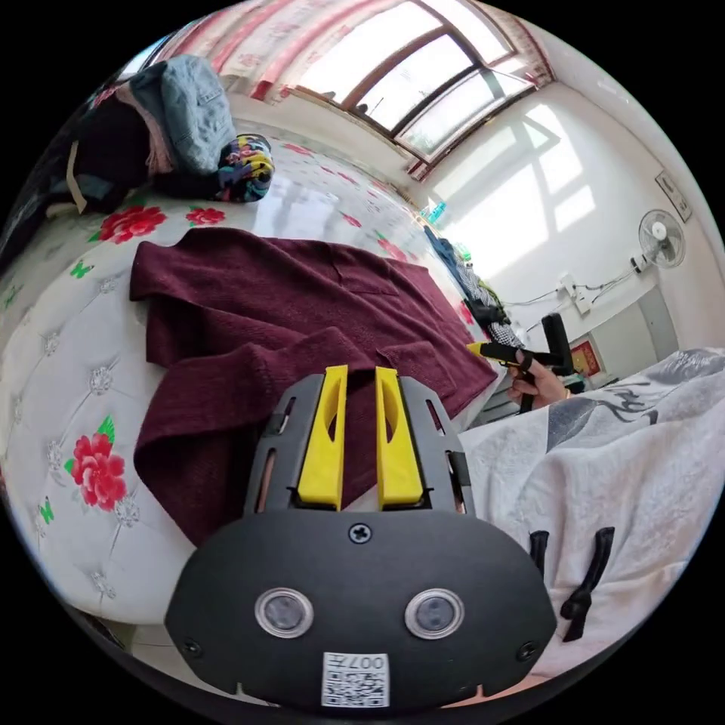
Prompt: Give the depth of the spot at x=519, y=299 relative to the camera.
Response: About 154.4 centimetres

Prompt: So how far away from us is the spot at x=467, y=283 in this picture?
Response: About 115.0 centimetres

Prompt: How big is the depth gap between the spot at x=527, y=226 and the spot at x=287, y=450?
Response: About 119.9 centimetres

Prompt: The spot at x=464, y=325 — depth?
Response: About 81.1 centimetres

